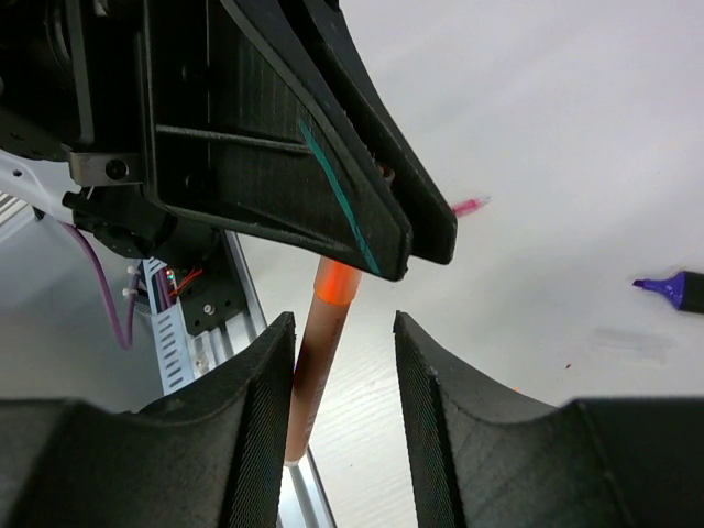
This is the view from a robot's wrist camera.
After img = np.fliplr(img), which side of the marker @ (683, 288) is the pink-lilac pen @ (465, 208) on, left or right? right
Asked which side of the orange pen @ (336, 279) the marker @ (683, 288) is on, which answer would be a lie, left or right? left
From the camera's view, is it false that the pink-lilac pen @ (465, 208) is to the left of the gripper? yes
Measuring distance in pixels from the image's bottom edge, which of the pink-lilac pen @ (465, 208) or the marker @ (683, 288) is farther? the pink-lilac pen
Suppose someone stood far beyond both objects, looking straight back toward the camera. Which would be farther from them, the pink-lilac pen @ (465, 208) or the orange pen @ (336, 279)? the orange pen
